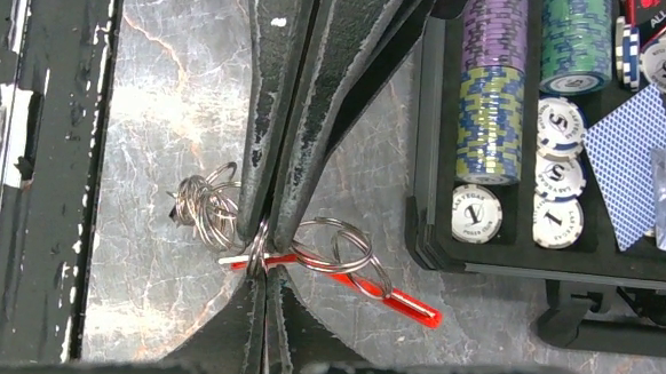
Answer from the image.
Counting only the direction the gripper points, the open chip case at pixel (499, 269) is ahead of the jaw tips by 8.4 cm.
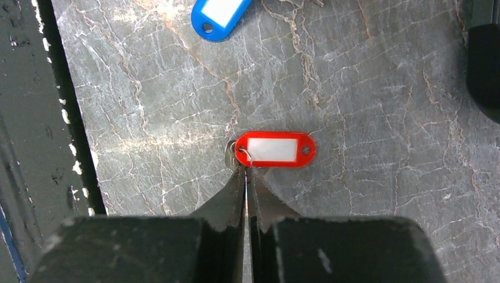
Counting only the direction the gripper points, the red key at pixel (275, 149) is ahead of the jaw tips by 0.8 cm.
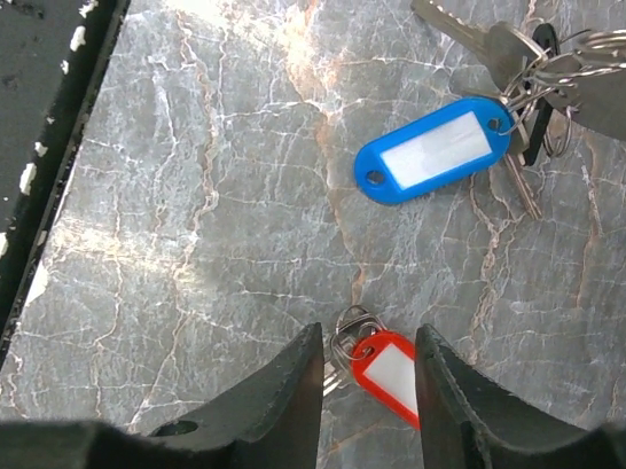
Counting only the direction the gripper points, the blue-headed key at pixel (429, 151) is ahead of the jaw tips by 3.8 cm.
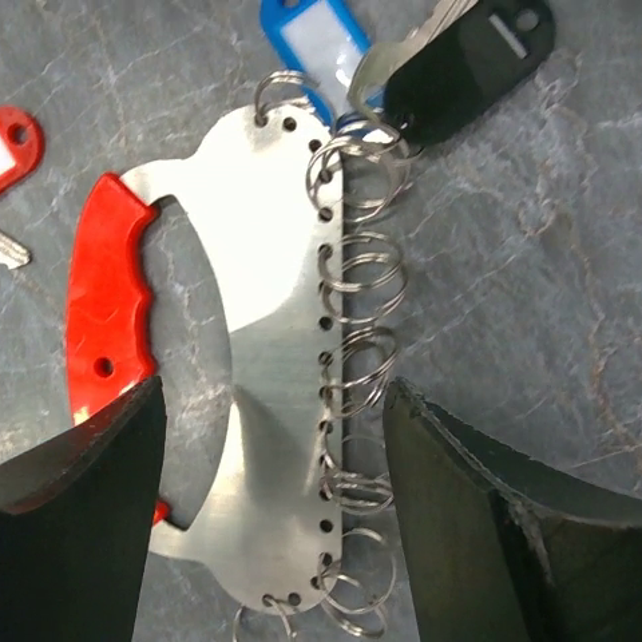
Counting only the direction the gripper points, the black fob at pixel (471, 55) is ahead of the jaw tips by 6.5 cm.
